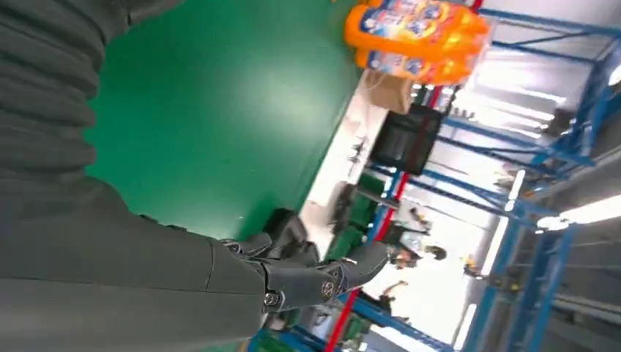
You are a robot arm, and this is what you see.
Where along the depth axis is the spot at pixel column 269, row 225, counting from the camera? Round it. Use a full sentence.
The range from the camera to the spot at pixel column 269, row 225 is 0.73 metres.

